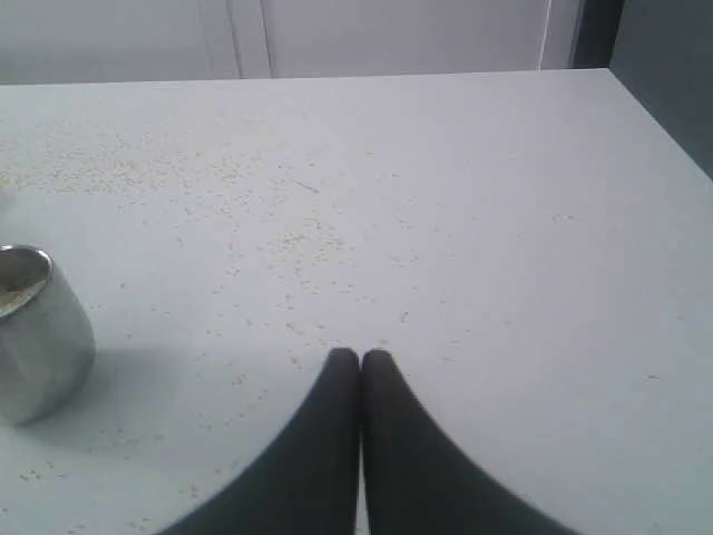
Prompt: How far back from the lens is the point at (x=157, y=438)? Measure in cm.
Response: 29.6 centimeters

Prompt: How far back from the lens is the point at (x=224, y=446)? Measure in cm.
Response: 29.1 centimeters

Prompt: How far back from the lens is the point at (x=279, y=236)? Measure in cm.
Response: 43.8 centimeters

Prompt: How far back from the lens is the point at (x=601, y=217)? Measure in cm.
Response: 44.2 centimeters

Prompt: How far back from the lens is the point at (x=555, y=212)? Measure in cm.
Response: 45.1 centimeters

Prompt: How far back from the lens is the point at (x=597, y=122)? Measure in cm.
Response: 58.0 centimeters

